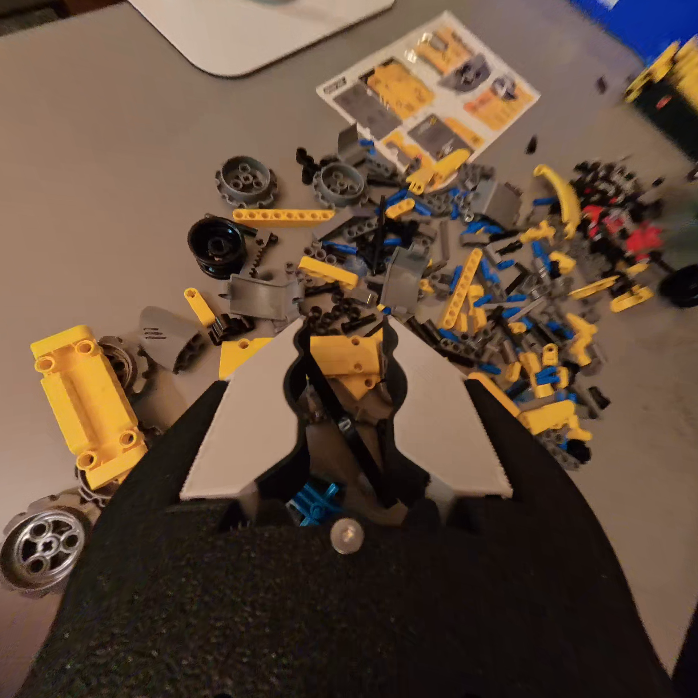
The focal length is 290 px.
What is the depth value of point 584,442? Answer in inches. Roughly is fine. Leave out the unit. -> 8
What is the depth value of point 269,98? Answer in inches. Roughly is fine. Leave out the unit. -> 9
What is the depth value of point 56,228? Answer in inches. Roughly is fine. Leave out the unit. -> 7
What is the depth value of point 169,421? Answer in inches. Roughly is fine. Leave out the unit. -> 6
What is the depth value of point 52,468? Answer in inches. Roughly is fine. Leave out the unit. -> 6
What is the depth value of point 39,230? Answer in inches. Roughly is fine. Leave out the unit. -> 7
